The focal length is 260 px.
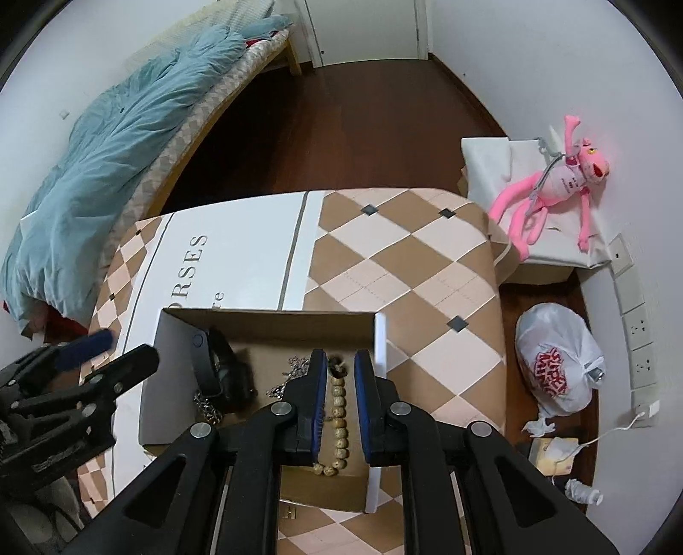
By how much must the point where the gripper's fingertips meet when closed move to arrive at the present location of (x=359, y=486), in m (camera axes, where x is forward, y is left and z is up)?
(0.017, -0.013, -0.100)

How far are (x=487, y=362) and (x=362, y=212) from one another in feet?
0.628

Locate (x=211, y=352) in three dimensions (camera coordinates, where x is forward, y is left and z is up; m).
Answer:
(0.181, 0.098, -0.047)

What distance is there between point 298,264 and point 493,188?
0.568 meters

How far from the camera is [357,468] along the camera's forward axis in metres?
0.170

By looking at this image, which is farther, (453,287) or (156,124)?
(156,124)

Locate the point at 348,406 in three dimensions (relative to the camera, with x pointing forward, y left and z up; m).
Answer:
(0.194, -0.007, -0.091)

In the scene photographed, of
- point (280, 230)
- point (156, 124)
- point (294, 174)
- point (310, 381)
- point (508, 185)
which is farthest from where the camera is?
point (294, 174)

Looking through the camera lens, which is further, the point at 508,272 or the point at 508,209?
the point at 508,209

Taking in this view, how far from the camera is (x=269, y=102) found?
135.0 centimetres

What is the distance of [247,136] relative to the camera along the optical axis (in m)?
1.180

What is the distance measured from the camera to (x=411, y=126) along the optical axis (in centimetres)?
100.2

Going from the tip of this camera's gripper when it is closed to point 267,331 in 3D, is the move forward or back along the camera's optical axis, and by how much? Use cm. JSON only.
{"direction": "forward", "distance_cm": 7.5}

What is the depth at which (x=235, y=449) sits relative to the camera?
61mm

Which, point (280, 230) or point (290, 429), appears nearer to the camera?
point (290, 429)

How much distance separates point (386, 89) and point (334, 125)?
523 mm

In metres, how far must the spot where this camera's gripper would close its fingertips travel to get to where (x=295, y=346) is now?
0.100

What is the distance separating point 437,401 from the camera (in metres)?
0.184

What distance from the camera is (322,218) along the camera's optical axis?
0.904 ft

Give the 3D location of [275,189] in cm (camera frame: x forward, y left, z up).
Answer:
(94.7, 24.8, 39.1)

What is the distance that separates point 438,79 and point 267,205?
1753 mm

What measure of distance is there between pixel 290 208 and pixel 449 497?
297 millimetres

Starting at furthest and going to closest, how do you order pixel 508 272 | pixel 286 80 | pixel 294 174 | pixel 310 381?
pixel 286 80 > pixel 294 174 > pixel 508 272 > pixel 310 381

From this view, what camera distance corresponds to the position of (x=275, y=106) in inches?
51.23

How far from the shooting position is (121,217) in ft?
1.302

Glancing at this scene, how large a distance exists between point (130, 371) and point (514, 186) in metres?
0.755

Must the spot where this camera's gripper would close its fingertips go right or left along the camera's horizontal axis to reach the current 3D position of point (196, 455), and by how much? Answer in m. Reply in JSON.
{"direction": "left", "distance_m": 0.038}
